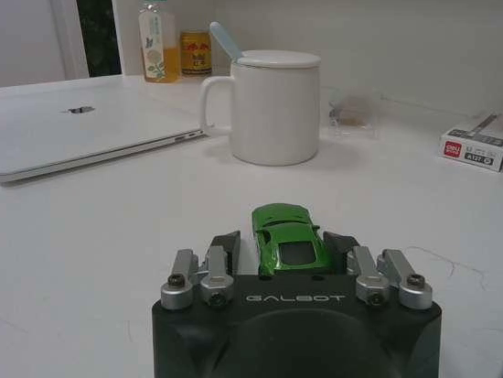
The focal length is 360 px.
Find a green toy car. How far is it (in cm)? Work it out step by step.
Location: (291, 246)
Endpoints: (256, 244), (317, 235)
Size in the image = √((317 - 256)² + (244 - 235)²) = 62 px
Real size ≈ 3.4 cm
Distance = focal length · real size / size in the image = 360 · 3.4 / 62 = 19.7 cm
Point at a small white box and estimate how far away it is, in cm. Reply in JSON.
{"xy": [482, 141], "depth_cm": 34.4}
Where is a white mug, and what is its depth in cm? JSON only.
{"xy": [272, 131], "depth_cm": 32.4}
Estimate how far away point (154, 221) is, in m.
0.250
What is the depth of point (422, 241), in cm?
23.3
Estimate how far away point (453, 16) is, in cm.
48.6
